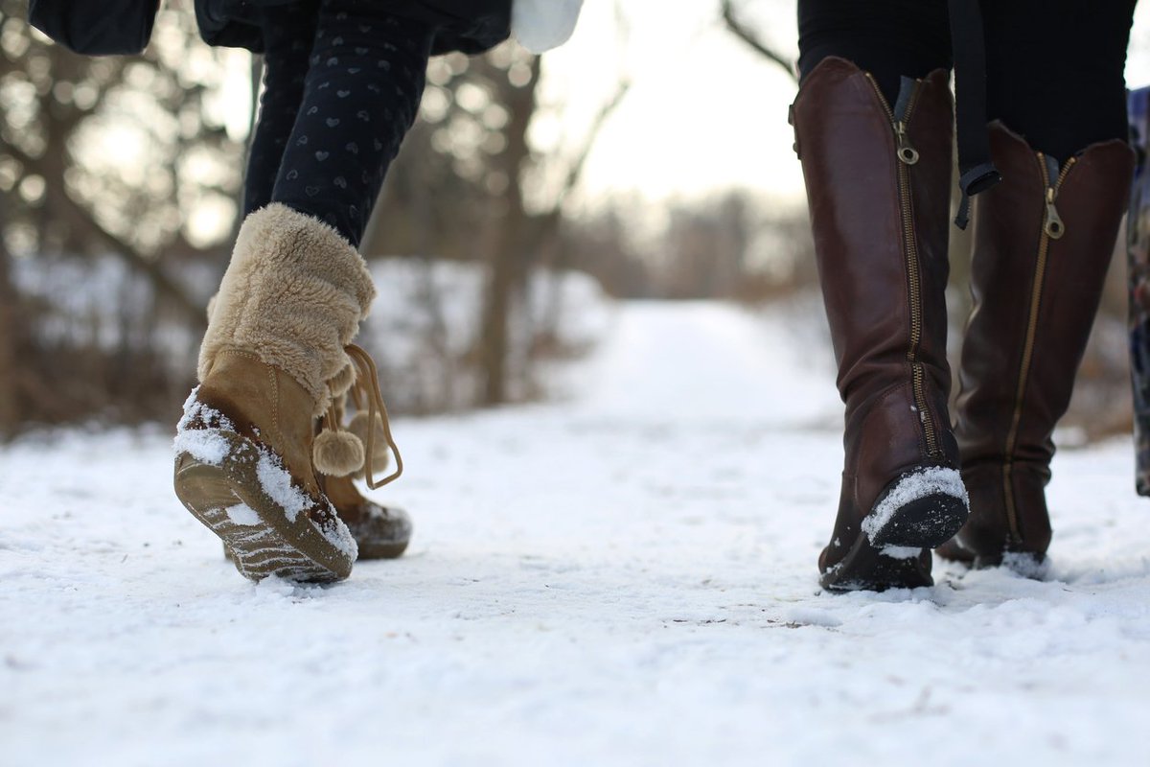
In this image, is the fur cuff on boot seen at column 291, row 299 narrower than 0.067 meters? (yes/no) no
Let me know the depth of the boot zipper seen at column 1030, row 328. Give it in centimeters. 118.0 centimeters
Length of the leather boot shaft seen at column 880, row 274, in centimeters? 41.4 centimeters
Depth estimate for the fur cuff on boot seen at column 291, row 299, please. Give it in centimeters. 102.5 centimeters
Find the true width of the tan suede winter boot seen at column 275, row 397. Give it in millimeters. 112 millimeters
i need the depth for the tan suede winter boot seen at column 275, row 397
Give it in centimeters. 101.7 centimeters
